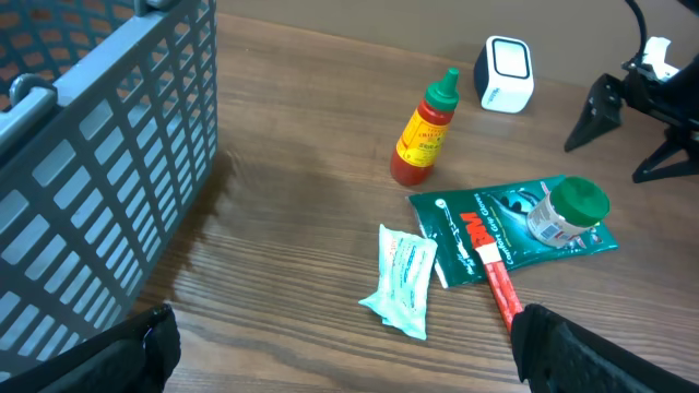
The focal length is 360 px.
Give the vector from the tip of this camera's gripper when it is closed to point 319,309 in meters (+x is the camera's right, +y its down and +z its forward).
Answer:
(-0.035, 0.093, 0.306)

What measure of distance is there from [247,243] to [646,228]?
616mm

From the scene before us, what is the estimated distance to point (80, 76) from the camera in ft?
0.58

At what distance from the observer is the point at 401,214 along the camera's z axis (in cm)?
49.7

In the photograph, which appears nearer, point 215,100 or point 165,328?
point 165,328

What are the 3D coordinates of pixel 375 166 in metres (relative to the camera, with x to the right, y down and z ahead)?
(0.036, -0.047, 0.541)

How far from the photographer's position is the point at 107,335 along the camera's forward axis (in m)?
0.07

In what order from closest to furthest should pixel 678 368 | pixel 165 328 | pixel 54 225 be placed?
pixel 165 328 < pixel 54 225 < pixel 678 368

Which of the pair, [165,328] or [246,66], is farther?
[246,66]

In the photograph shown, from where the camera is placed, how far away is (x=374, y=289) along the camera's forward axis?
426mm

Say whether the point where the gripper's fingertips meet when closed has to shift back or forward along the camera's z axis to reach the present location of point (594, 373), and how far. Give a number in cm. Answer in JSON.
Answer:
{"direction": "back", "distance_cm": 2.7}

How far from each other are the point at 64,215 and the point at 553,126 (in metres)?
0.75

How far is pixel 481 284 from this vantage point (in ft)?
1.49

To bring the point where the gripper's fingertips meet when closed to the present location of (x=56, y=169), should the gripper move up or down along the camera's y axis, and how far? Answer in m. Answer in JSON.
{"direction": "up", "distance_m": 0.048}

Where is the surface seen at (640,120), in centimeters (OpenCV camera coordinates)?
(61.6, -16.4, 74.7)

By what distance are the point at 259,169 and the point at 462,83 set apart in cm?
45.4

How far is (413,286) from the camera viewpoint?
410 mm

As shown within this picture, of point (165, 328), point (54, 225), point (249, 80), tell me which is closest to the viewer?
point (165, 328)

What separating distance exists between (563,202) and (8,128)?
50.5 cm

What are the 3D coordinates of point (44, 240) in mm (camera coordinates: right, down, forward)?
(-171, 24, 195)

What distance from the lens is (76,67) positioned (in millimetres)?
179

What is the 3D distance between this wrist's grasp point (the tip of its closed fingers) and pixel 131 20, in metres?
0.22

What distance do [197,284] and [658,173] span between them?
0.54m

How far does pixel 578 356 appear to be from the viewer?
73 millimetres

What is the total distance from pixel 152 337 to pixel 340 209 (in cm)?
40.3

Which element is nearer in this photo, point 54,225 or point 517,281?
point 54,225

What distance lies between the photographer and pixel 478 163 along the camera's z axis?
0.59 meters
